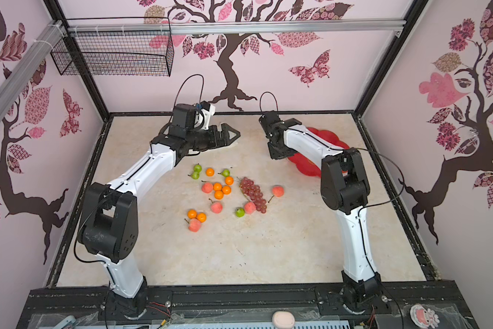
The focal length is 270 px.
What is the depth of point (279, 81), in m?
1.169
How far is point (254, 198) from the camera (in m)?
0.937
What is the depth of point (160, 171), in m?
0.598
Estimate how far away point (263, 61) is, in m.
1.094
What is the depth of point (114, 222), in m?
0.471
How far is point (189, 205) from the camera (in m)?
0.953
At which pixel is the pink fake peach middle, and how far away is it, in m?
(216, 207), 0.906 m
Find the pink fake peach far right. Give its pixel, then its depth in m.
(277, 191), 0.945 m
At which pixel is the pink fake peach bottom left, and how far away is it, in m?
(194, 225), 0.867 m
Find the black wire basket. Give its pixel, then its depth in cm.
(75, 56), 97.2 cm
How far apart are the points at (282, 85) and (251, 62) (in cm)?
18.7
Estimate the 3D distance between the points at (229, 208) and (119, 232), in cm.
51.7
